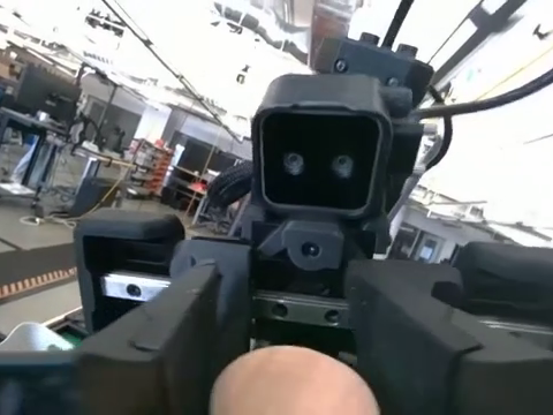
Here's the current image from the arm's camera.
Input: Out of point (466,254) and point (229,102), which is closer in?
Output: Point (466,254)
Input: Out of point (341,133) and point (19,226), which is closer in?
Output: Point (341,133)
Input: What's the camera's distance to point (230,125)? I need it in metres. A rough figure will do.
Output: 5.4 m
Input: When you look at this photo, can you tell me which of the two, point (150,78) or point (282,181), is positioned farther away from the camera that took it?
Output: Point (150,78)
